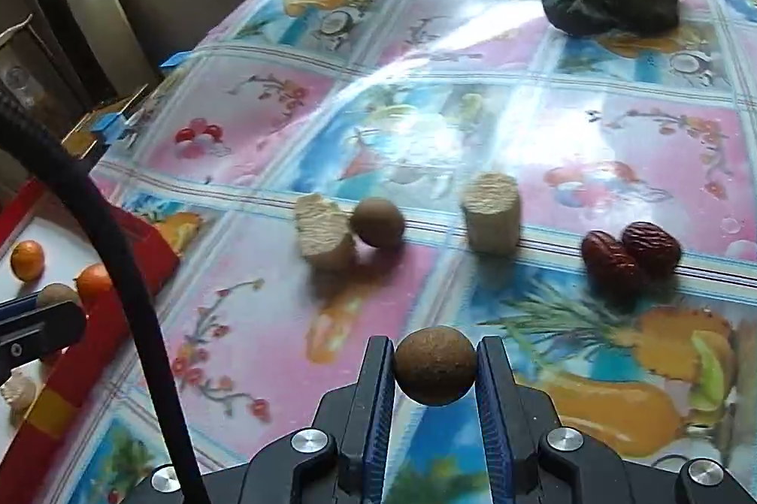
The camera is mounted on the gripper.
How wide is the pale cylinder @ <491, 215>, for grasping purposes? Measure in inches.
Around 1.0 in
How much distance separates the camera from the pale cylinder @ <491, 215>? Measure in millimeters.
Around 192 mm
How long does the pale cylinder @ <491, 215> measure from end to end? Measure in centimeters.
Around 3.7 cm
